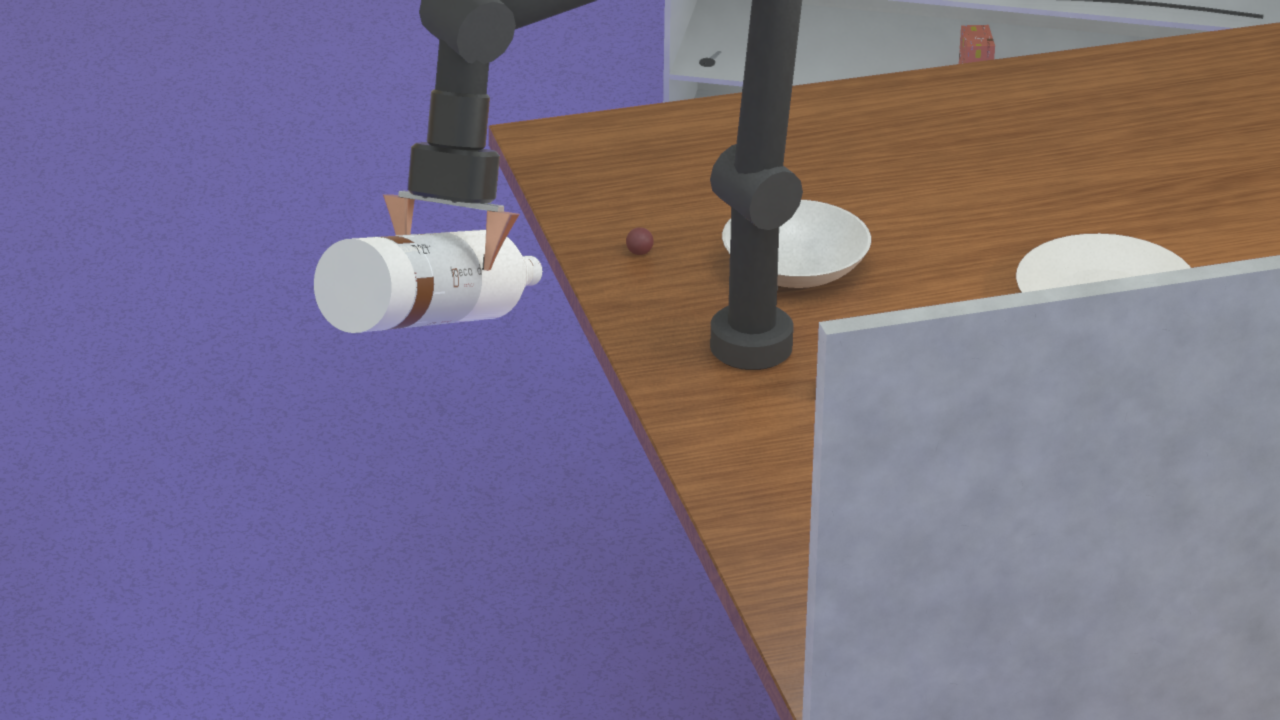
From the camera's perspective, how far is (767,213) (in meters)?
3.95

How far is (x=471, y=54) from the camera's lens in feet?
12.26

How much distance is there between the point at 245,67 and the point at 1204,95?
1.84 m

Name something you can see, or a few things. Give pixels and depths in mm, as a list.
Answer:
- bottle (419, 281): 3676 mm

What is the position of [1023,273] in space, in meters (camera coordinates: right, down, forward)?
(0.408, -0.092, 4.173)

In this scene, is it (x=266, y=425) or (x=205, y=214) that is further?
(x=205, y=214)

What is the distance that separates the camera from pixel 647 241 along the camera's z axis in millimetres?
4220

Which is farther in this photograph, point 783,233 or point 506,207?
point 506,207

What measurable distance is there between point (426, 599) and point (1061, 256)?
0.99 metres

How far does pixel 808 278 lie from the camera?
4.13 meters

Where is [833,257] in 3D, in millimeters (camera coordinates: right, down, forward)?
(209, -110, 4228)

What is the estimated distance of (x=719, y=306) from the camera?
415.1 centimetres

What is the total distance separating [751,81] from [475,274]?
35.8cm

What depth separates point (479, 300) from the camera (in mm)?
3776

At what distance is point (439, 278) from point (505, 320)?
5.246 feet

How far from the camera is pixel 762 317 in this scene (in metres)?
4.03

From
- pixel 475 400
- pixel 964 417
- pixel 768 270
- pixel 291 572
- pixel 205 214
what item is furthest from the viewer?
pixel 205 214

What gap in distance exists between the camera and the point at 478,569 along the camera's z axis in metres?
4.82
